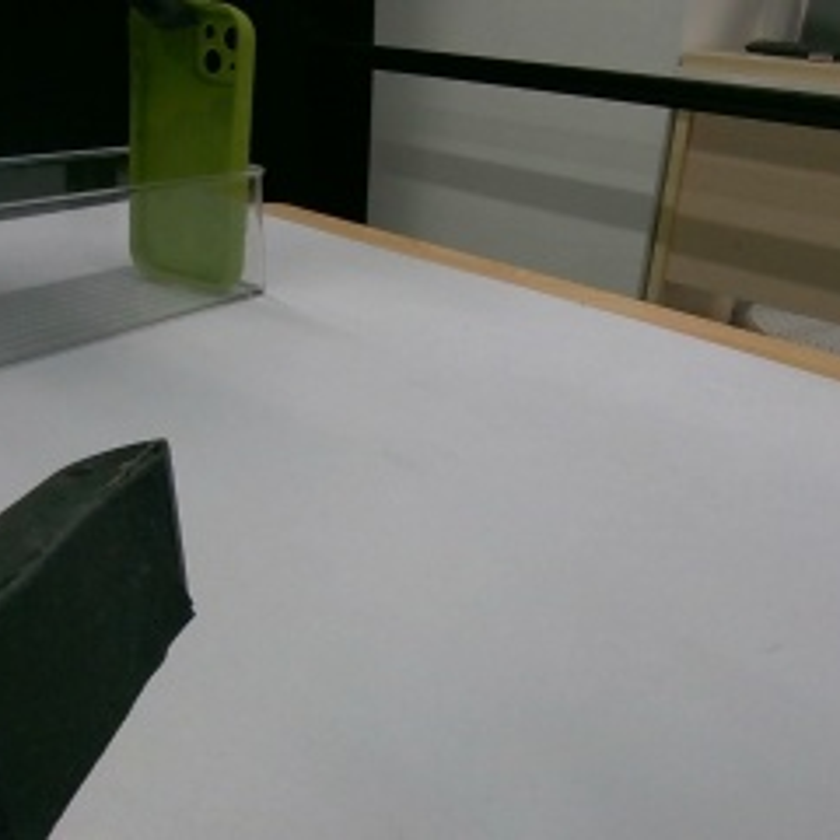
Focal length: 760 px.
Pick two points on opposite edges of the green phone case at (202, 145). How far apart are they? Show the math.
Real size ≈ 6.9 cm
Edges: (131, 145), (246, 145)
Apparent size = 246 − 131 = 115 px
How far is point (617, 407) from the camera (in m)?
0.355
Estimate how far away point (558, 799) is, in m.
0.175
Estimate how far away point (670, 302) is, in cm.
160.1
